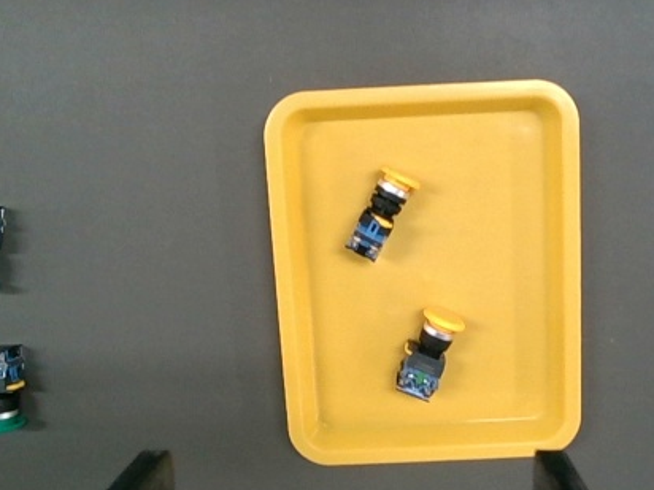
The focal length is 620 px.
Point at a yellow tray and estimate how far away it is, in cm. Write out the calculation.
Position in the image: (481, 246)
Endpoints: (419, 85), (435, 459)
Apparent size = √((435 - 419)² + (459 - 85)²) = 374 px
Actual size ≈ 33.2 cm
Depth = focal length × actual size / apparent size = 620 × 33.2 / 374 = 55.0 cm
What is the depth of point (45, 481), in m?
0.605
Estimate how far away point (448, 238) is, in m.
0.557
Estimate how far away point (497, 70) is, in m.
0.536
